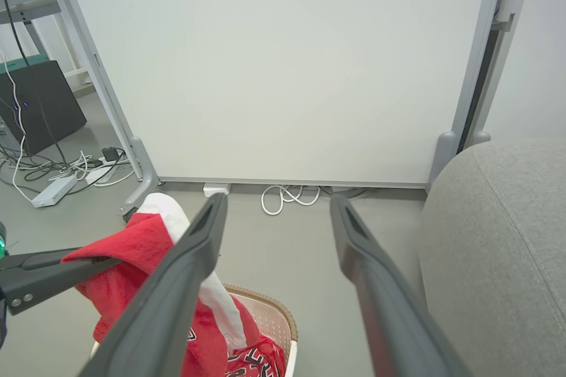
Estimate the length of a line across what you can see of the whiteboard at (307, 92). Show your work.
Physical span ≈ 96.6 cm
Edges: (115, 92), (460, 92)
Span in the image = 460 - 115 = 345 px
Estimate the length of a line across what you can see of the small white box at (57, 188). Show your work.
Physical span ≈ 20.7 cm
Edges: (37, 207), (73, 175)
Span in the image = sqrt((73 - 37)^2 + (207 - 175)^2) = 48 px
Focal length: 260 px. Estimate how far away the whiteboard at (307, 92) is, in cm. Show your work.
Distance from the camera = focal length * physical span / span in the image = 260 * 96.6 / 345 = 72.8 cm
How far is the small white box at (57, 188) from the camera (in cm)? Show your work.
Distance from the camera = focal length * physical span / span in the image = 260 * 20.7 / 48 = 112.1 cm
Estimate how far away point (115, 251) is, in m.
0.168
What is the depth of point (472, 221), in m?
0.315
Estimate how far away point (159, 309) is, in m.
0.061
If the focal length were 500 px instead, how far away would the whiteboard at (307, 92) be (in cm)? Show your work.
Distance from the camera = focal length * physical span / span in the image = 500 * 96.6 / 345 = 140.0 cm
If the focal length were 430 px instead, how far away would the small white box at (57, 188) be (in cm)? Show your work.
Distance from the camera = focal length * physical span / span in the image = 430 * 20.7 / 48 = 185.4 cm
